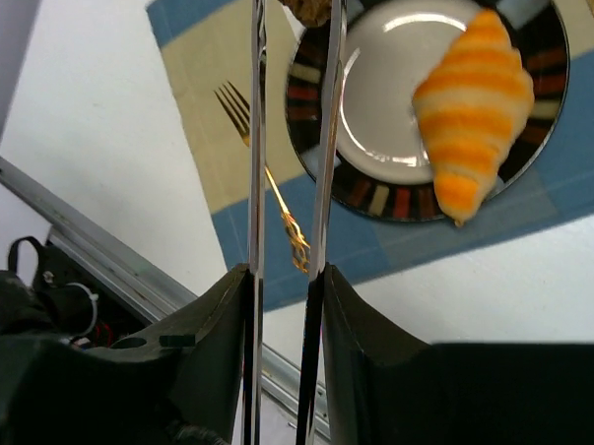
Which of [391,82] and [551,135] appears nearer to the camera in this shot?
[551,135]

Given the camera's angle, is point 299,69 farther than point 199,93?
No

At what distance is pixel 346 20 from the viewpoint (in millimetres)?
329

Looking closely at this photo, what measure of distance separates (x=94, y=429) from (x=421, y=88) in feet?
0.998

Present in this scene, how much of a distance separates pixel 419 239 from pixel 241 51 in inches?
10.19

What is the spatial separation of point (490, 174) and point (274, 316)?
0.786 feet

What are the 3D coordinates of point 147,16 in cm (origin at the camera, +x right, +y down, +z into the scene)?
(-17.5, -24.1, 45.4)

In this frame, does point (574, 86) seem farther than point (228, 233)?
No

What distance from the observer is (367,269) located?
0.352m

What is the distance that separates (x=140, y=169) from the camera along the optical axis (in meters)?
0.460

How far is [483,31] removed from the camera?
27.9 cm

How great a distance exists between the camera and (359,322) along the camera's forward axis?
0.089 m

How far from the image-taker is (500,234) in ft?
1.016

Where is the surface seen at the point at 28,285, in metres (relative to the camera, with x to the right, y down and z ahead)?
(-0.357, 0.083, 0.511)

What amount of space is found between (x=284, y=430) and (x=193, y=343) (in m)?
0.363

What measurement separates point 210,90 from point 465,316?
13.23 inches

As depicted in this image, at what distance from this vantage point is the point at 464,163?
271 millimetres

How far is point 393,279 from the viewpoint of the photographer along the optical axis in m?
0.346

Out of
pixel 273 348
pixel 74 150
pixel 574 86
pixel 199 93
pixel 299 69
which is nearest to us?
pixel 574 86

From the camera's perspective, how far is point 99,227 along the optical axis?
1.610ft

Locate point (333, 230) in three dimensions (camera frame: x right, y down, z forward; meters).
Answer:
(0.035, 0.008, 0.365)

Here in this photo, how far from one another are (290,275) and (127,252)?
22.0 centimetres

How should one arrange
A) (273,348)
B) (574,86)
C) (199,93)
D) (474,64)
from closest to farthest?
(474,64) < (574,86) < (273,348) < (199,93)
